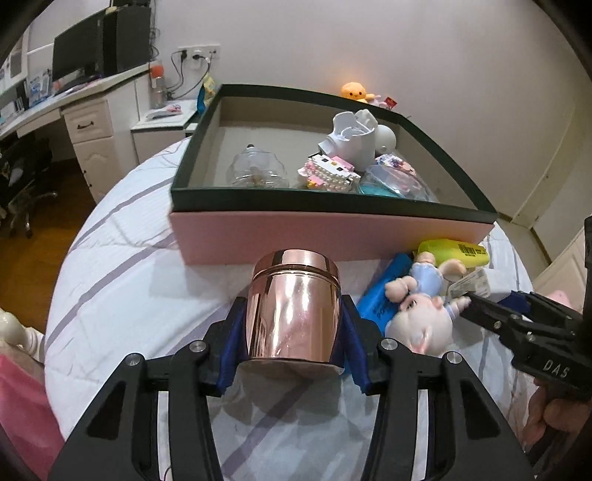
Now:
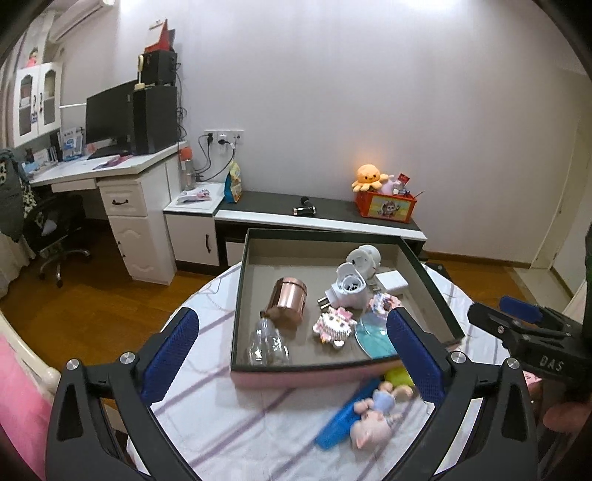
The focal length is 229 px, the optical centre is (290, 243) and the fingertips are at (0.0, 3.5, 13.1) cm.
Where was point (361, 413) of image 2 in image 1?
[399, 302]
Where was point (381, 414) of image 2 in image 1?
[436, 298]
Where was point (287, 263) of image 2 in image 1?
[268, 126]
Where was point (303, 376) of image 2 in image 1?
[297, 224]
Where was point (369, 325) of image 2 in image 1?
[377, 177]
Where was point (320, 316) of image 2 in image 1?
[310, 158]
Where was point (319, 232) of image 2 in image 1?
[307, 93]
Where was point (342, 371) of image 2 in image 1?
[354, 226]
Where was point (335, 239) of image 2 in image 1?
[326, 103]
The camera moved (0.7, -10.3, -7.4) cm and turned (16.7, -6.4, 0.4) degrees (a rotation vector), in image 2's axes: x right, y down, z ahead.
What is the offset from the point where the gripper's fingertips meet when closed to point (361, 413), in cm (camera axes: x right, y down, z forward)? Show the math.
In image 1: (399, 302)
Lens distortion: too large to triangulate
Estimated depth ≈ 17.4 cm
Right of the camera ≈ 7.1 cm
Down from the camera ≈ 17.2 cm
From the fingertips = (right, down, depth) - fingertips = (7.1, 17.2, 17.4) - (0.0, 3.5, 13.1) = (7.1, 13.7, 4.3) cm
If I closed now, would that point be between the fingertips? no
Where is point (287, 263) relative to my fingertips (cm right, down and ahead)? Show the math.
In image 1: (268, 126)
Lens distortion: too large to triangulate
Estimated depth ≈ 38.0 cm
Right of the camera ≈ -0.5 cm
Down from the camera ≈ 3.5 cm
From the fingertips = (right, down, depth) - fingertips = (-0.5, 3.5, 38.0) - (0.0, 3.5, 13.1) = (-0.5, 0.0, 24.9) cm
If I closed now, would that point be between the fingertips? no
